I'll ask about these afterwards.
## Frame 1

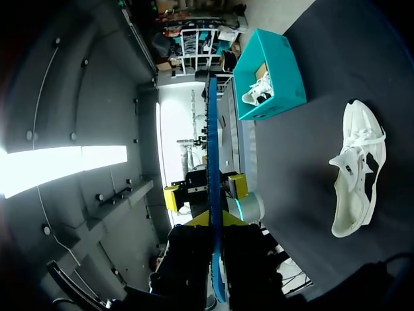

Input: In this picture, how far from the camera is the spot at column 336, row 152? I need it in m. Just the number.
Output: 0.25
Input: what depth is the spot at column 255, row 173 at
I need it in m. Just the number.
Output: 0.88
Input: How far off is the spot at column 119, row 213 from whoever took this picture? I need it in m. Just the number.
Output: 2.33
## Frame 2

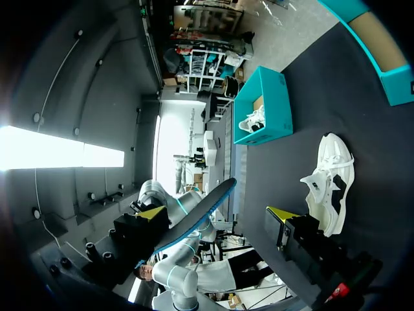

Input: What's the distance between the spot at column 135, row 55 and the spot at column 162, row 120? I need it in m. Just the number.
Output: 2.76
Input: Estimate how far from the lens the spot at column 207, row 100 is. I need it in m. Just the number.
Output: 4.45
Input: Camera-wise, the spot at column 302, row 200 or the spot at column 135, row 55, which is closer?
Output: spot at column 302, row 200
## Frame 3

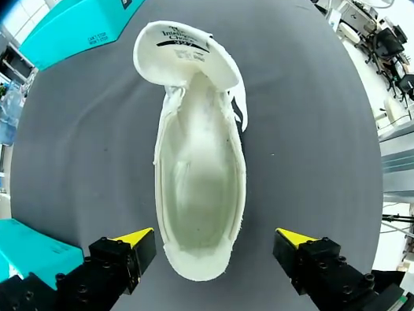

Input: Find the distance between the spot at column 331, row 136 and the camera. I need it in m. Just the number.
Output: 0.24
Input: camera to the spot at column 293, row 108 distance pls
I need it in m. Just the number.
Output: 0.25
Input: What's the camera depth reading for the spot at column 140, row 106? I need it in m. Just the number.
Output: 0.23
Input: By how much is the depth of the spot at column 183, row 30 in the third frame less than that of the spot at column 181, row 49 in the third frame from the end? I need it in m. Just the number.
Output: 2.78
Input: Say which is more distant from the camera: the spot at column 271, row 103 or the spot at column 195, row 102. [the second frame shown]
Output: spot at column 195, row 102
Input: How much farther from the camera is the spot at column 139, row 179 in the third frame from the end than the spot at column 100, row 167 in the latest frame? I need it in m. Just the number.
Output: 4.27
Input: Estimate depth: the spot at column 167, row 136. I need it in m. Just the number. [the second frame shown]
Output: 4.81
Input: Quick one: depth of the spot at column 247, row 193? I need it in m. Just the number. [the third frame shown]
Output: 0.22
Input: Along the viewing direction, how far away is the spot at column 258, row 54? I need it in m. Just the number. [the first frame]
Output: 0.49
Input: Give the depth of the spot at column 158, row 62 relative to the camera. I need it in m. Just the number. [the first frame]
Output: 3.76
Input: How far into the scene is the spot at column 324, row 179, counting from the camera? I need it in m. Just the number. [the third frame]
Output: 0.23
